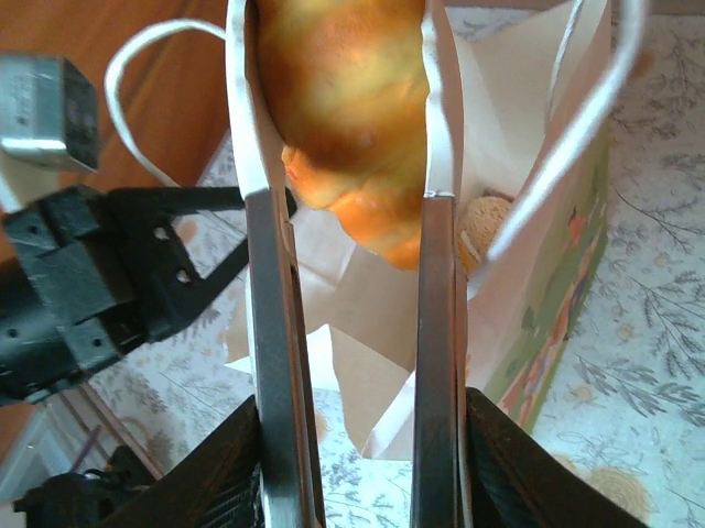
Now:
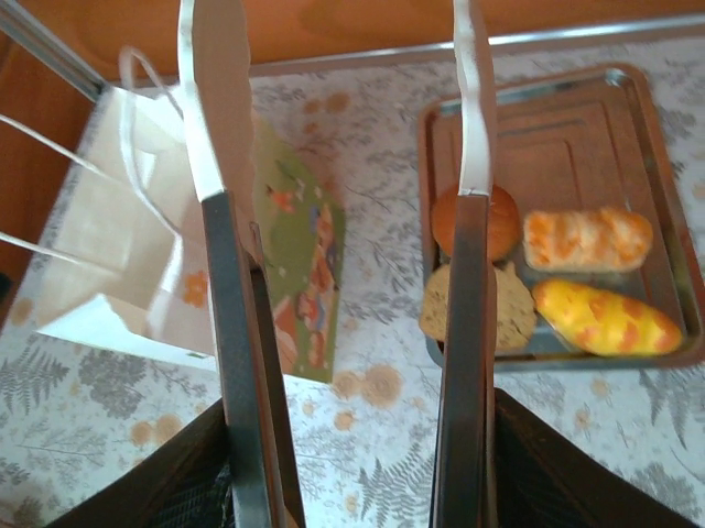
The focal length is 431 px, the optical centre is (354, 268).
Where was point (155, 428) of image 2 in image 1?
hidden
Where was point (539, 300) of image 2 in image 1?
out of view
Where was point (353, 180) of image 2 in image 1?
[631, 187]
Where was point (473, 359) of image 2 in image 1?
on the gripper
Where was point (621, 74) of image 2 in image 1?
out of view
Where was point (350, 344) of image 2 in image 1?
[575, 421]
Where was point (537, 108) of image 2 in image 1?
out of view
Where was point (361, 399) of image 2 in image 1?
hidden
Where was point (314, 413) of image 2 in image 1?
hidden
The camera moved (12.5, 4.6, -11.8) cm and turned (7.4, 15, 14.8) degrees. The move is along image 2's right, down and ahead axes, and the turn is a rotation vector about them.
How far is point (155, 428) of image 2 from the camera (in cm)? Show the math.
In image 1: hidden, so can't triangulate
Estimated depth ≈ 53.7 cm
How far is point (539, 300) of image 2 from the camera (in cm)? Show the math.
In image 1: out of view, so can't triangulate
Estimated depth ≈ 41.8 cm
